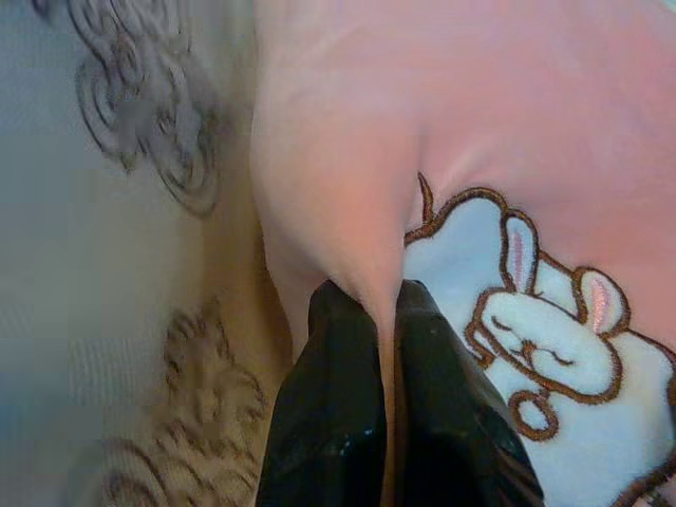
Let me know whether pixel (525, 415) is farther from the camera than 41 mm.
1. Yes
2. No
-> 1.
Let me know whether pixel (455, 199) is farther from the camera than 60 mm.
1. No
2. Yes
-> 2.
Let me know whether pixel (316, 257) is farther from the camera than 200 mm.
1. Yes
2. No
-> 2.
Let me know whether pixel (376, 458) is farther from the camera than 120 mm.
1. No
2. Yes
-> 1.
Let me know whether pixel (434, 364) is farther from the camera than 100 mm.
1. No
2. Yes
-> 1.
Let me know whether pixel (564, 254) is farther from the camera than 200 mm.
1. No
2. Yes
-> 1.
